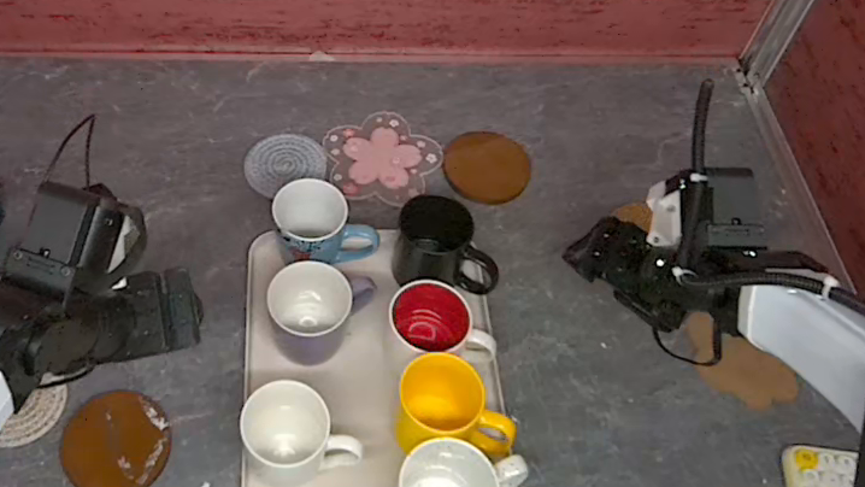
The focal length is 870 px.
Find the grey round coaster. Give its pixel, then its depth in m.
(272, 162), 1.119 m
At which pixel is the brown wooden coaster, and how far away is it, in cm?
(488, 168), 111.7 cm
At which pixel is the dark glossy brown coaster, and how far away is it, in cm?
(116, 445), 88.8 cm
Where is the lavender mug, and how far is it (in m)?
(310, 304), 0.970 m
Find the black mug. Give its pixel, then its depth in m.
(433, 229), 0.954 m
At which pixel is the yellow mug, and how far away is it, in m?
(440, 397), 0.895 m
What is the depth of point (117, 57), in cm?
127.1
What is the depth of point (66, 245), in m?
0.597
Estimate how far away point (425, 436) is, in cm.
80.3
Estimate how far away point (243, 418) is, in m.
0.806
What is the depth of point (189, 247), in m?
1.049
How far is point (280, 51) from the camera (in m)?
1.264
